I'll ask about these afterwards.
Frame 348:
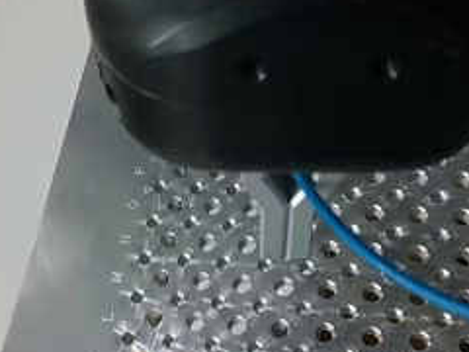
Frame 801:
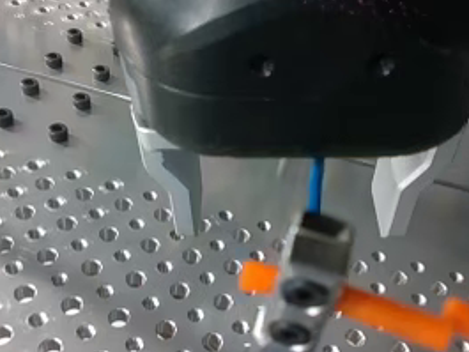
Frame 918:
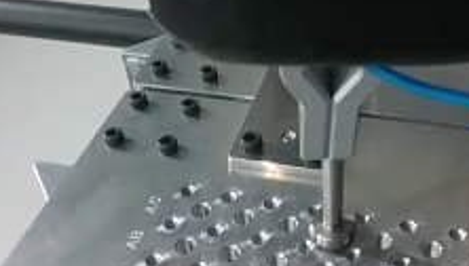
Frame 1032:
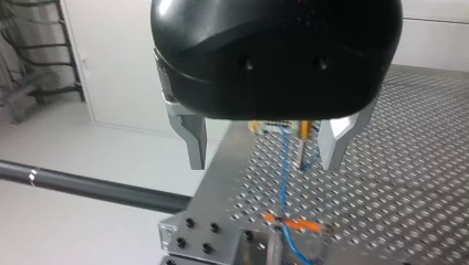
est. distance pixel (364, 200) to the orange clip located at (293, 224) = 11.1 centimetres
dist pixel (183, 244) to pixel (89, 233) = 104.3 centimetres
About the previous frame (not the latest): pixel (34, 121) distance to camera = 145.5 centimetres
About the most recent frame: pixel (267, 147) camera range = 54.9 centimetres
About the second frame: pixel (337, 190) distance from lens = 30.1 centimetres
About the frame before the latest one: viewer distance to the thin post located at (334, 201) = 25.5 centimetres
